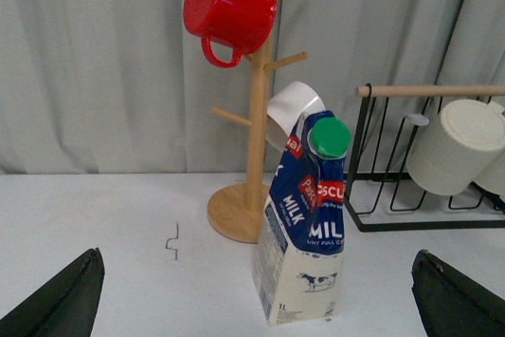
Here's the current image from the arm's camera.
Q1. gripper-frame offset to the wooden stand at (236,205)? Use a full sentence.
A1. Go 0.020 m to the right, 0.230 m down and 0.352 m forward.

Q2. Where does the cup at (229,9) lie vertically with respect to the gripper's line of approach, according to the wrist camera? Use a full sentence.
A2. Measured in the wrist cam image, the cup at (229,9)'s vertical distance from the end effector's aim line is 0.026 m up.

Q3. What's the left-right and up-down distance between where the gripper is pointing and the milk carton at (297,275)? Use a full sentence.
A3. You point straight at the milk carton after moving 0.061 m to the right and 0.169 m down.

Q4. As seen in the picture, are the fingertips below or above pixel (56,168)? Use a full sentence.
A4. The fingertips appear below pixel (56,168) in the picture.

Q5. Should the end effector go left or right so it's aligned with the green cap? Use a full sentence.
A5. For alignment with the green cap, the direction of travel is right.

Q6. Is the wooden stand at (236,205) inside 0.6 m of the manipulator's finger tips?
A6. yes

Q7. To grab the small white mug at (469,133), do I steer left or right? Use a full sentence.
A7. To reach the small white mug at (469,133), the hand has to go right.

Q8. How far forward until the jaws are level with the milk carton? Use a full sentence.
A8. The fingertips would draw level with the milk carton after a forward move of 0.159 m.

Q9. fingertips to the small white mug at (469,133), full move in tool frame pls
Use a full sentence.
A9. Move 0.264 m to the right, 0.095 m down and 0.292 m forward.

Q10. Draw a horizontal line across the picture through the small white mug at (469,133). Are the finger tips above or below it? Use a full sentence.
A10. The finger tips appear below the small white mug at (469,133) in the picture.

